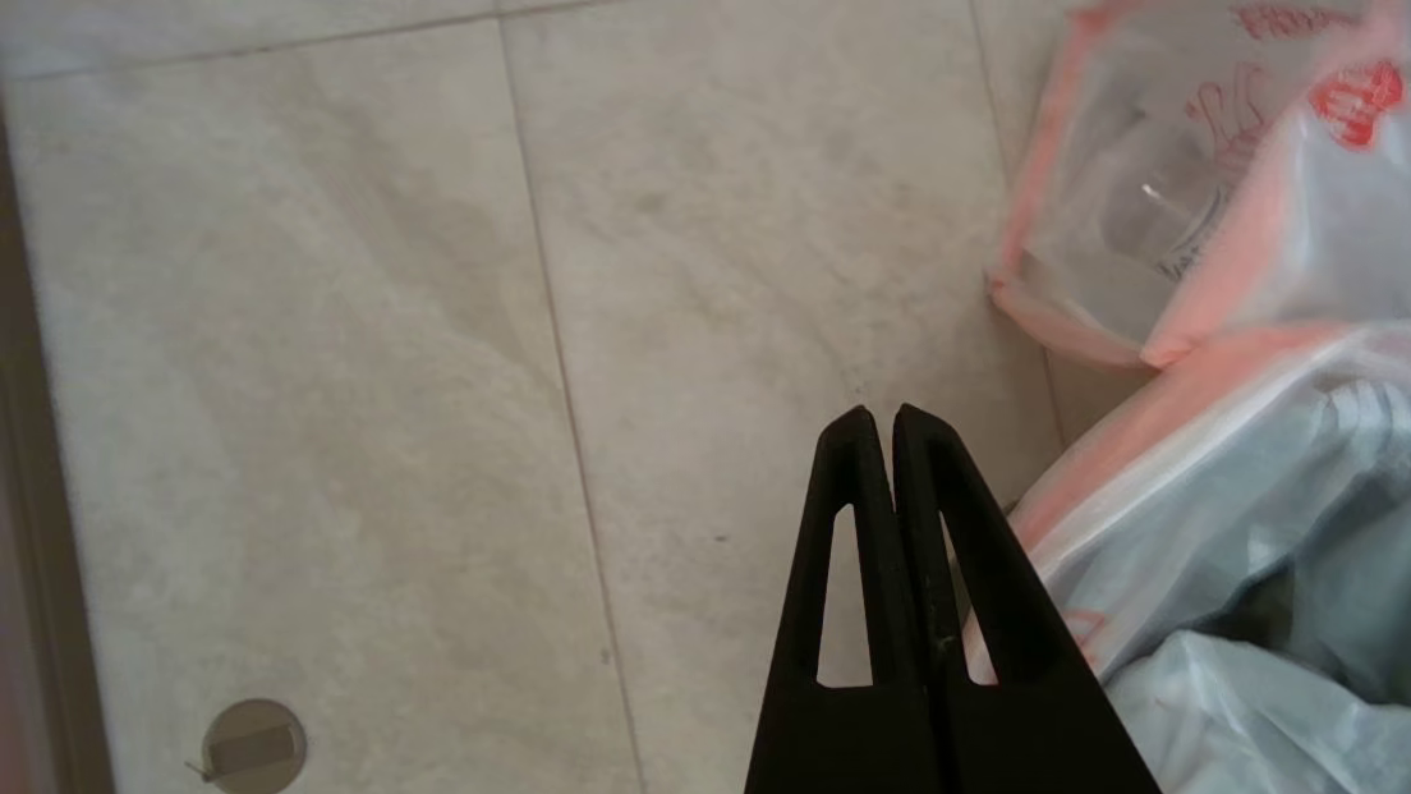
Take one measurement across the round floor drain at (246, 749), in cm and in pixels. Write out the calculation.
Actual span ≈ 6.3 cm
Opposite edges: (202, 749), (304, 749)
Span in pixels = 304 − 202 = 102 px
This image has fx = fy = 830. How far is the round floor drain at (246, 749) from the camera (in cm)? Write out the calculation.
Depth = focal length × actual span ÷ span in pixels = 830 × 6.3 ÷ 102 = 51.3 cm
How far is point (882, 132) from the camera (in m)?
0.55
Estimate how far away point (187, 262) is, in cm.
52.8
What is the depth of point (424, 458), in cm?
52.8
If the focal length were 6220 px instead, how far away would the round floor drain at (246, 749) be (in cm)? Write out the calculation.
Depth = focal length × actual span ÷ span in pixels = 6220 × 6.3 ÷ 102 = 384.2 cm
